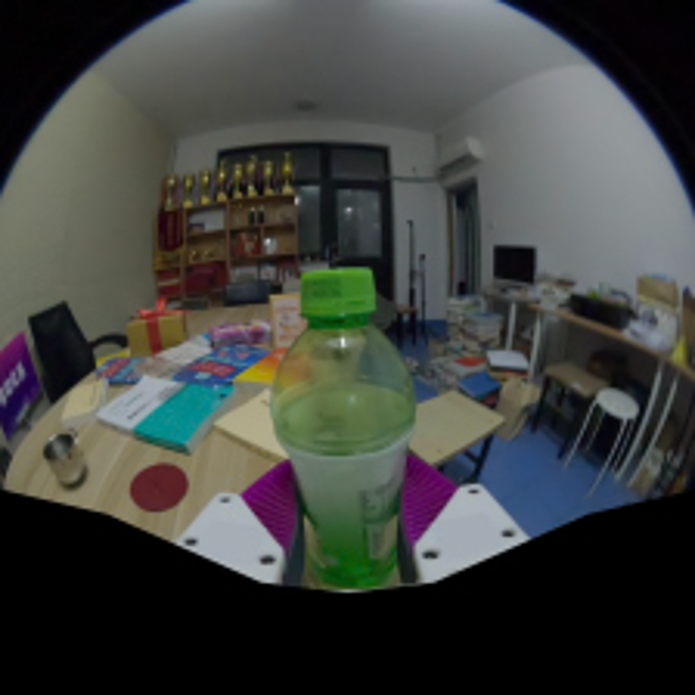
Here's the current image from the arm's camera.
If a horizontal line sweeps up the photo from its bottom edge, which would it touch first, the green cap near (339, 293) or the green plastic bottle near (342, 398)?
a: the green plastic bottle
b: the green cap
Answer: a
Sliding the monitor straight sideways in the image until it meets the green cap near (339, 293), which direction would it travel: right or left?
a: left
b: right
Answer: a
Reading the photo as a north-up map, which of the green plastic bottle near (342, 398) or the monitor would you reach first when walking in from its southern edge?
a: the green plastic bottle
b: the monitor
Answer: a
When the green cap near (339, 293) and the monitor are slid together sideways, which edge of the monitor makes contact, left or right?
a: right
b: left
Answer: b
